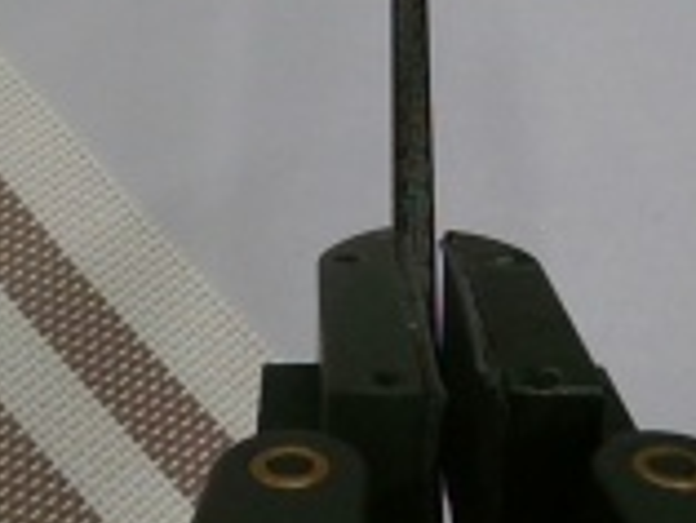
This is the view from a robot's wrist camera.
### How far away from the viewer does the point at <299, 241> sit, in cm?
It's roughly 16.4 centimeters from the lens.

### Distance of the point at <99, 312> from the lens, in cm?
It's 15.4 centimeters away.

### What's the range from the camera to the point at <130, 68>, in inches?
Close to 6.7 inches.

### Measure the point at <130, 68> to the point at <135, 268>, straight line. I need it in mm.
~38 millimeters

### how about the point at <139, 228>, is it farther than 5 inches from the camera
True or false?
true

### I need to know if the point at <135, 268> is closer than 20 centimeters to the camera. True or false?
true

